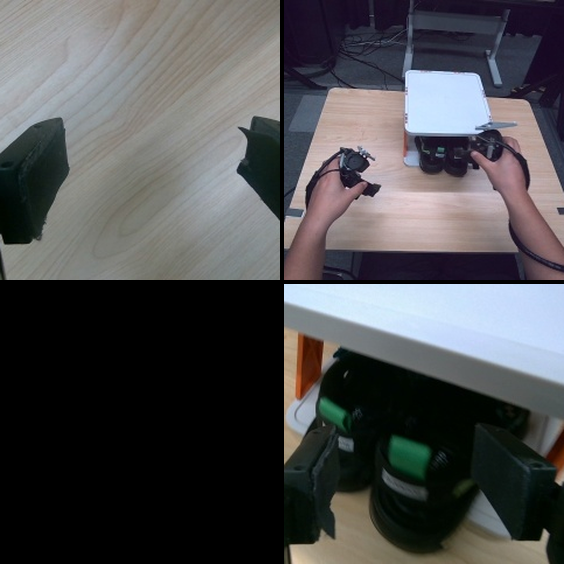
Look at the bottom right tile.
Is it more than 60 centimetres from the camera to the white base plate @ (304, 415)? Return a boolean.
False
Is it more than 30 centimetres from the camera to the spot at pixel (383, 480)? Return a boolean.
False
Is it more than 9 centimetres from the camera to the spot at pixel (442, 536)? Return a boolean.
True
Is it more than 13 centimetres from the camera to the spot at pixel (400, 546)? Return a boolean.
True
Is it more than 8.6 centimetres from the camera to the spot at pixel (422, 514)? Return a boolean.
True
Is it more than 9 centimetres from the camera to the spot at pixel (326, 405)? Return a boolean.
True
